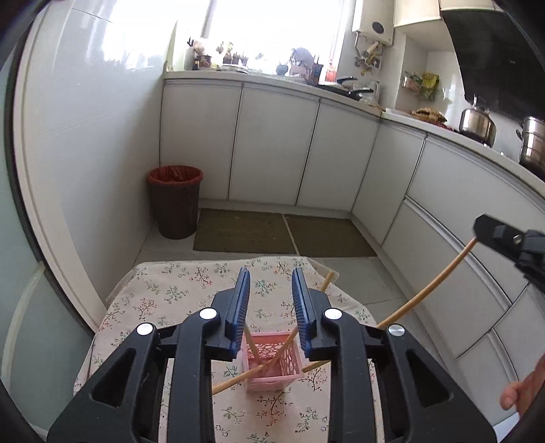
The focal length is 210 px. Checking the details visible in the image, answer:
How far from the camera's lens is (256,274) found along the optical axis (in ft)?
1.61

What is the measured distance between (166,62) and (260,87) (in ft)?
1.65

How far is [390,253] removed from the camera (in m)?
0.97

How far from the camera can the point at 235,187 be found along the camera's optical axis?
45.62 inches

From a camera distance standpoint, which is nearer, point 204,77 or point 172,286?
point 172,286

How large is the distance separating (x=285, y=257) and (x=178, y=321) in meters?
0.32

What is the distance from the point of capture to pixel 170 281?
0.43 m

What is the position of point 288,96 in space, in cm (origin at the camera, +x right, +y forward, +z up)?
(8.1, 91.6, 63.4)

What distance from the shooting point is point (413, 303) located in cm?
11.9

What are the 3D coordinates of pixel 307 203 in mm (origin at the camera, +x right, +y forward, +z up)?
(217, 1294, 122)

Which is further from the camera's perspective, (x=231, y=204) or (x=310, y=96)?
(x=231, y=204)

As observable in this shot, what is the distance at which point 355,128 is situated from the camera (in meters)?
1.05

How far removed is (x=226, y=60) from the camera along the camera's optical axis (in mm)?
1181

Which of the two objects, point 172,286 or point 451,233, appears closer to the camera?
point 172,286

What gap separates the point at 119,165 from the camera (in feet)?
1.86

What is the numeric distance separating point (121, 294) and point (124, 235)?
403mm

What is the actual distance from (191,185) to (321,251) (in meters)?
0.72

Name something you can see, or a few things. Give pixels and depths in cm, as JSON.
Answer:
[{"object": "floral tablecloth", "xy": [164, 300], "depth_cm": 38.5}, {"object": "pink lattice basket", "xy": [273, 361], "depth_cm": 26.3}, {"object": "red liner", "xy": [175, 175], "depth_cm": 96.7}]
